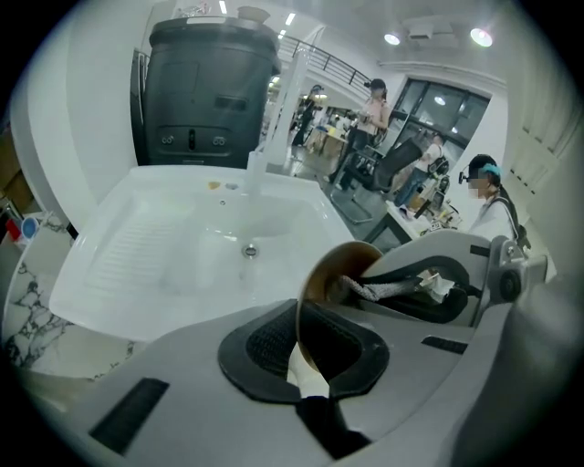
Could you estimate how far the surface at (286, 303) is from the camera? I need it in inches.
Roughly 3.9 inches from the viewpoint.
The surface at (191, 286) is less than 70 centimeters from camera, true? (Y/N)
Y
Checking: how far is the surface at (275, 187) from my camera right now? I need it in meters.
Roughly 0.454 meters from the viewpoint.
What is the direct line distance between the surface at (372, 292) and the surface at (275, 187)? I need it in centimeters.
About 42.8 centimeters, straight-line.
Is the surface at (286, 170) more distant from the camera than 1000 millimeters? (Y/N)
Y
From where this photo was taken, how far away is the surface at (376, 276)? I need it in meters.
The surface at (376, 276) sits about 0.104 meters away.
